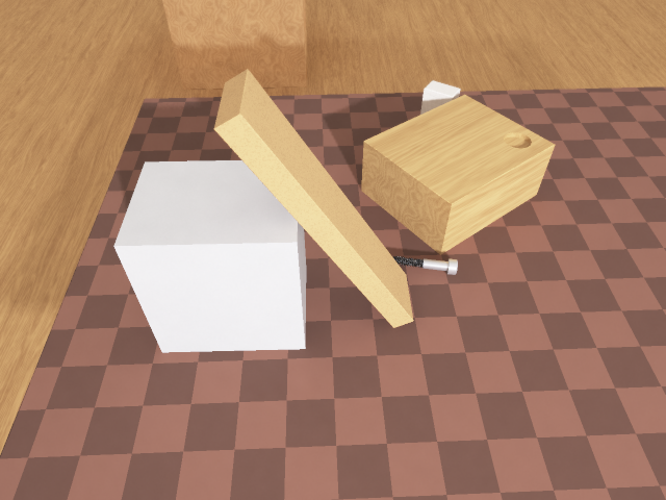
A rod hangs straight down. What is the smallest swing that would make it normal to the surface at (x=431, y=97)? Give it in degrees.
89
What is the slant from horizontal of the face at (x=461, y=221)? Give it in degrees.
90
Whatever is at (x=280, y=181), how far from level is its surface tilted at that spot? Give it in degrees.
90
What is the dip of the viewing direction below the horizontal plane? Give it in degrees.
47
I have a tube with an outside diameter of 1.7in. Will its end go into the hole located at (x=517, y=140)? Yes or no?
No
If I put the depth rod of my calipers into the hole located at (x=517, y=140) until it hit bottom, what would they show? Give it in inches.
0.2
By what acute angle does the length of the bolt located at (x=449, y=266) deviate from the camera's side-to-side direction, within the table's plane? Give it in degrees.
9
